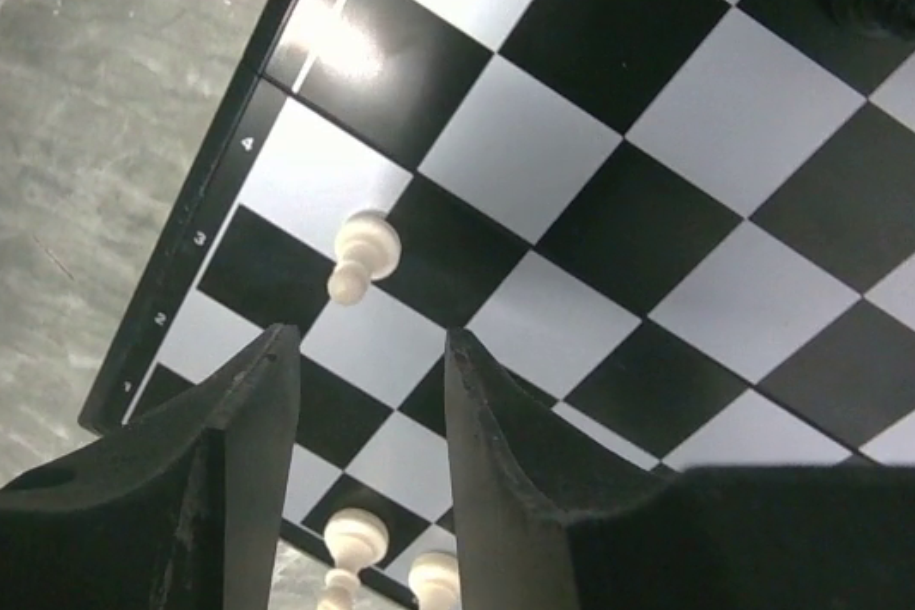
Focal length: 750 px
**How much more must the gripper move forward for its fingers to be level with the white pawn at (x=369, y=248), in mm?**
32mm.

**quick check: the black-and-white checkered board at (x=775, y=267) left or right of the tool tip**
Right.

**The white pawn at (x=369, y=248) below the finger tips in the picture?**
No.

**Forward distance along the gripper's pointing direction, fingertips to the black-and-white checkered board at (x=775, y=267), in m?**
0.018m.

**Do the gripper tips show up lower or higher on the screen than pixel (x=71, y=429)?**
Higher.

